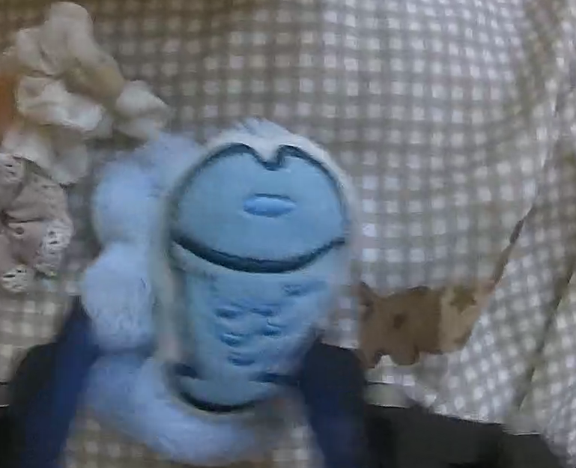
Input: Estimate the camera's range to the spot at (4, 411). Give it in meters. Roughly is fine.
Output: Depth: 0.07 m.
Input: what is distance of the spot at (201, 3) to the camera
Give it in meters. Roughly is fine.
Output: Roughly 0.13 m.
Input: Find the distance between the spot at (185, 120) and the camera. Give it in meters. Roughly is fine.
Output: It's 0.13 m away.
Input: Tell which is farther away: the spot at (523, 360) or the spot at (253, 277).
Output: the spot at (523, 360)
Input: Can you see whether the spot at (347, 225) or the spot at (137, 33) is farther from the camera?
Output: The spot at (137, 33) is further away.
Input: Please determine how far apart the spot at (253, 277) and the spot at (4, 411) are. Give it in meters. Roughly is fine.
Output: Best guess: 0.05 m.
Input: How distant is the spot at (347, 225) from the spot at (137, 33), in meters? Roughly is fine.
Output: It's about 0.09 m.
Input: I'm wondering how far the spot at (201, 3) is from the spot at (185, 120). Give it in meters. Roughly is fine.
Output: Straight line: 0.04 m.
